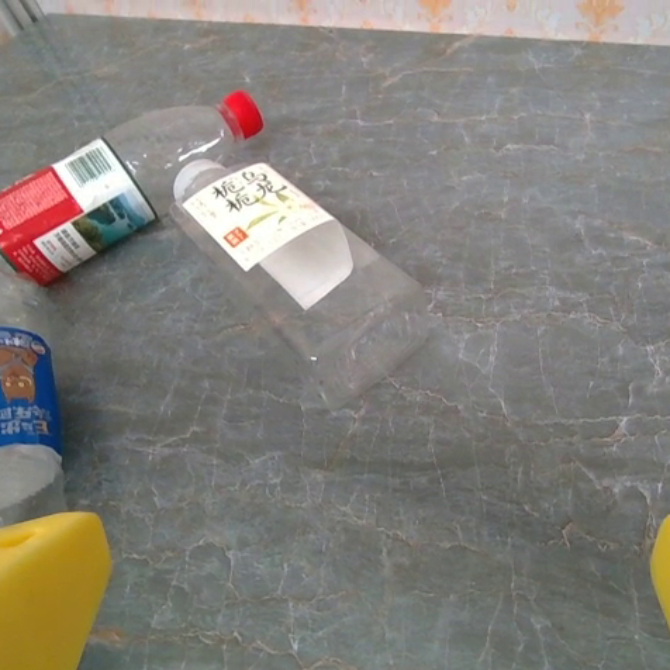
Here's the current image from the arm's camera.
- Relative distance to fingertips: is the white-labelled bottle at 275,239 or the red-labelled bottle at 64,211 closer? Answer in JSON.
- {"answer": "white-labelled bottle"}
